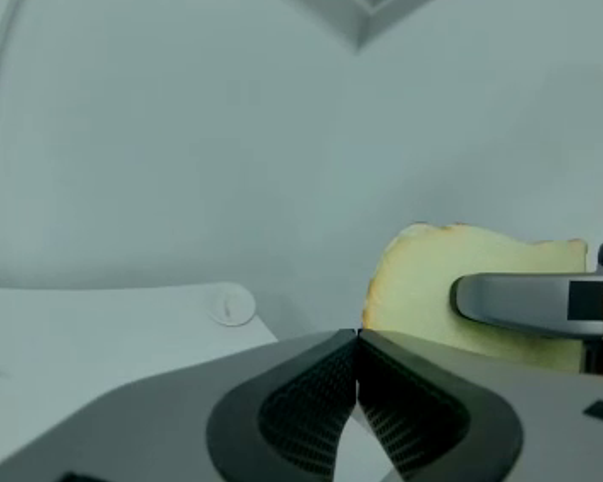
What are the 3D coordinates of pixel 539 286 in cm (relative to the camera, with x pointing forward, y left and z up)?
(8.5, -10.3, -2.5)

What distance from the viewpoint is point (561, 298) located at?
0.08 meters

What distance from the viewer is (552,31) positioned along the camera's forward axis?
1.013 feet

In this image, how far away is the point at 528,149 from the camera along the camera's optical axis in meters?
0.42

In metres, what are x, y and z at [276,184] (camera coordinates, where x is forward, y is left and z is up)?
(0.812, 0.081, 0.177)

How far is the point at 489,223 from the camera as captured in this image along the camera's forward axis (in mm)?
504

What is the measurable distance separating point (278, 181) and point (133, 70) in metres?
0.50

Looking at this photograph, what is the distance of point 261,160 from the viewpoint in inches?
29.16

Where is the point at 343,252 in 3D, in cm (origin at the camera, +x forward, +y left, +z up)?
(82.4, -13.3, -4.0)

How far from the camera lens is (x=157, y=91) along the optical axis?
49.0 cm

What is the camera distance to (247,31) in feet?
1.74

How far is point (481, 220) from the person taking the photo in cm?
51.7

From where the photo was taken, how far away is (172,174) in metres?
0.60

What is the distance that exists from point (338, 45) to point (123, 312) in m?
0.96

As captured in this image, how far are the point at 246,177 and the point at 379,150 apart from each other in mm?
402

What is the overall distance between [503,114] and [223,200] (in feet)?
2.53

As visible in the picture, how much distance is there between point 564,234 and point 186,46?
0.95 metres

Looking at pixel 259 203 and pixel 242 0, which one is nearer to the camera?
pixel 242 0

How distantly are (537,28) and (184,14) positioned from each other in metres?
0.86

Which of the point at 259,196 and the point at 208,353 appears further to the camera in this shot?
the point at 259,196

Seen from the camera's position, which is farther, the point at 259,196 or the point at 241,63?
the point at 259,196
